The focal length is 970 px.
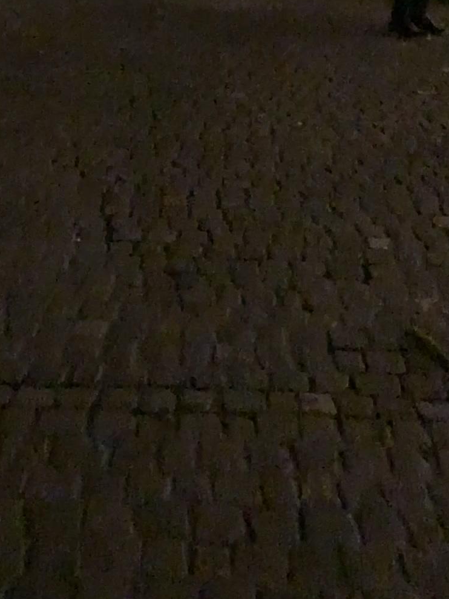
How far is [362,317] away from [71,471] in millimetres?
1020

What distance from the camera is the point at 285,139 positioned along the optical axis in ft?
13.3

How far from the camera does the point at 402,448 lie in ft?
7.03

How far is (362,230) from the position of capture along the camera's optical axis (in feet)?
10.5

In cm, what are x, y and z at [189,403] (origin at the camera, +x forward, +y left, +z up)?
(225, 8, -24)

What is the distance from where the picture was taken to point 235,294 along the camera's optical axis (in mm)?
2756

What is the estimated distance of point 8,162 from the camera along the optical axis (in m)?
3.63

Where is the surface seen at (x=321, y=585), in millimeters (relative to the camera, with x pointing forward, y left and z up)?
(1757, -167, -495)

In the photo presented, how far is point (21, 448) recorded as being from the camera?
6.72 feet

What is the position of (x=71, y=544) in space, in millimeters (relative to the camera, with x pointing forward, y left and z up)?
(1808, 281, -446)

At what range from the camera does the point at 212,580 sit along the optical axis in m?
1.75

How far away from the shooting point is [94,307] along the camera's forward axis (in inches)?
104

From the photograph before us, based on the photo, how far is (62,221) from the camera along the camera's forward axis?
10.3ft
